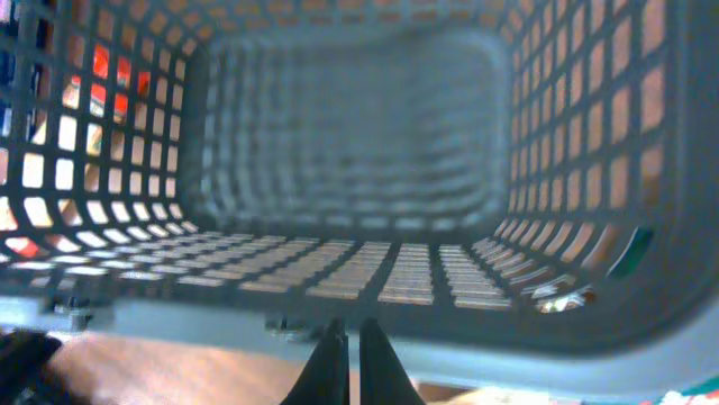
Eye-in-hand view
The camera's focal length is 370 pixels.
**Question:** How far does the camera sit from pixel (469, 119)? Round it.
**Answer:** ~15 inches.

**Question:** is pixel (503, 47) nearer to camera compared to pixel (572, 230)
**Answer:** No.

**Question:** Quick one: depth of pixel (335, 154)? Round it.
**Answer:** ~16 inches.

